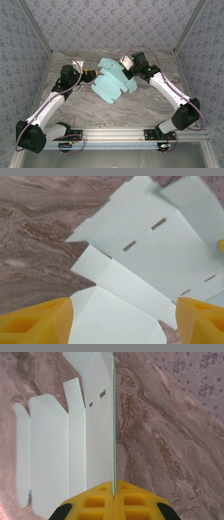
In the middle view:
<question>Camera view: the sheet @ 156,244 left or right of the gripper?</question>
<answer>right</answer>
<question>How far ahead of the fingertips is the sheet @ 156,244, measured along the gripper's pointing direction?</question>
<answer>approximately 0.134m</answer>
